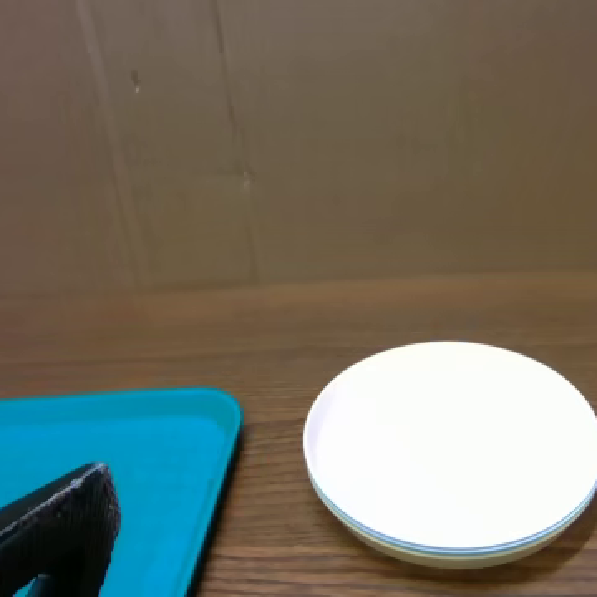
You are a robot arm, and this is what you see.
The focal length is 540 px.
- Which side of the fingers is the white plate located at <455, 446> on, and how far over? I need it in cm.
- From here, 5.3 cm right.
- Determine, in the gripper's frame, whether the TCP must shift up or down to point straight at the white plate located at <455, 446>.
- You'd move down.
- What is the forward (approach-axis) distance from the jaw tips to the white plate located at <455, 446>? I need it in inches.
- About 8.2 in along the axis.
